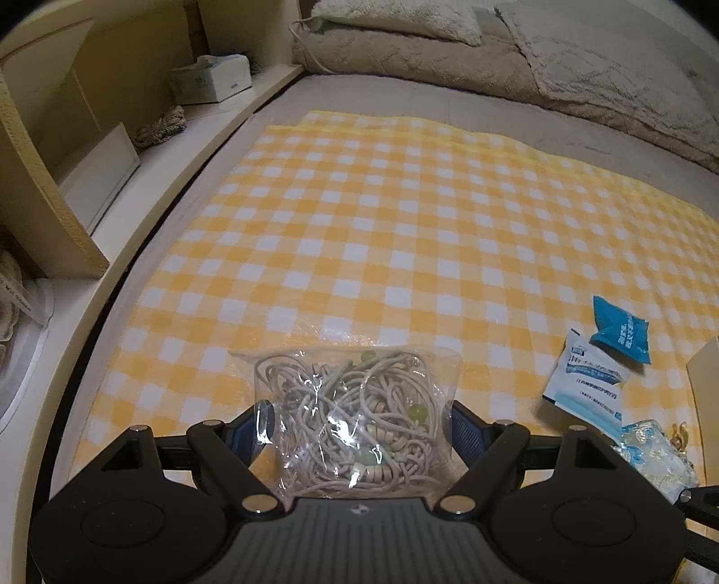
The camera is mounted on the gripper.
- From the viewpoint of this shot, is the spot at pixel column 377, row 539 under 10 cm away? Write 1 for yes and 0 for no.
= 1
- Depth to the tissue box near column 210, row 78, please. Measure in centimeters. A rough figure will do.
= 42
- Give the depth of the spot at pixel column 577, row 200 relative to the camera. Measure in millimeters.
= 339
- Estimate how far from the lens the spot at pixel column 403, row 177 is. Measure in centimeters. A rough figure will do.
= 34
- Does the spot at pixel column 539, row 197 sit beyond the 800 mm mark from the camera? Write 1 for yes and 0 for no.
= 0
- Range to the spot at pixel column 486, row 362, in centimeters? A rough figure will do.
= 22
